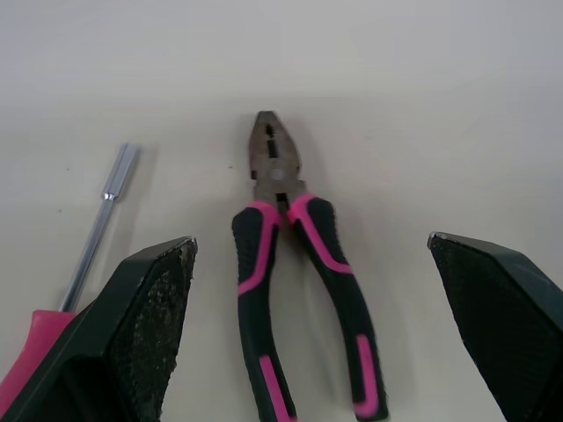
How far is the red-handled screwdriver near (93, 237) from where the picture was taken? [m]
Around 0.163 m
depth from camera for the pliers near (330, 246)
[m]
Around 0.149 m
What's the range from the camera to the surface at (124, 268)? [m]
Around 0.072 m
Can you tell how far the surface at (495, 291) is from the camera? [m]
Around 0.072 m
What's the depth of the surface at (110, 248) in this frame? [m]
Around 0.166 m
Please compute the straight-line distance between the pliers near (330, 246) and the red-handled screwdriver near (93, 237). [m]
Around 0.111 m
Estimate, in the real 3D scene, the distance from the surface at (110, 248) to the surface at (495, 291). [m]
Around 0.159 m
farther from camera: the surface at (472, 281) or the surface at (296, 196)?
The surface at (296, 196)
